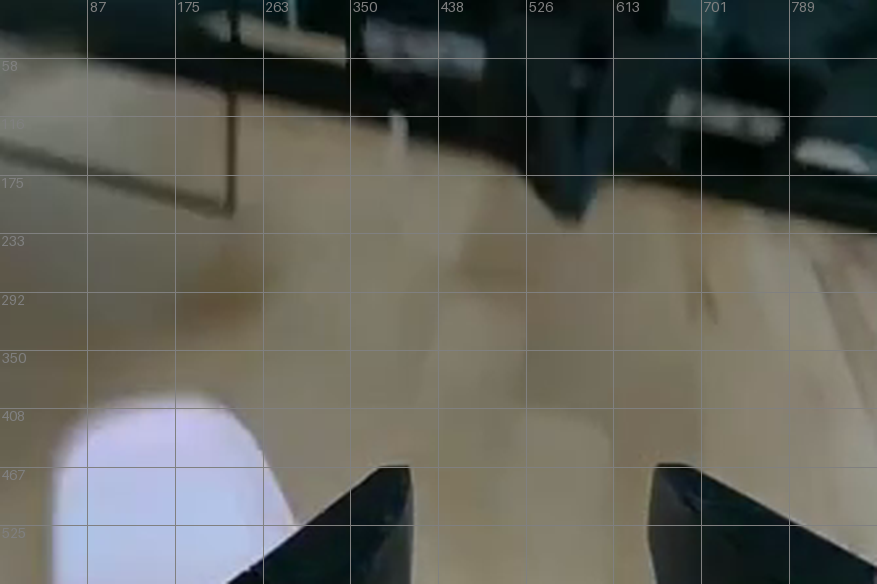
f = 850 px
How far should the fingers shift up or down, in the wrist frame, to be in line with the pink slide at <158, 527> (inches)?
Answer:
down 3.8 in
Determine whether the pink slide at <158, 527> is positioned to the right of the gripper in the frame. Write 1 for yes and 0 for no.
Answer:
0
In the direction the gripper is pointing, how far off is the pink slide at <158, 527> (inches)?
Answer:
6.2 in
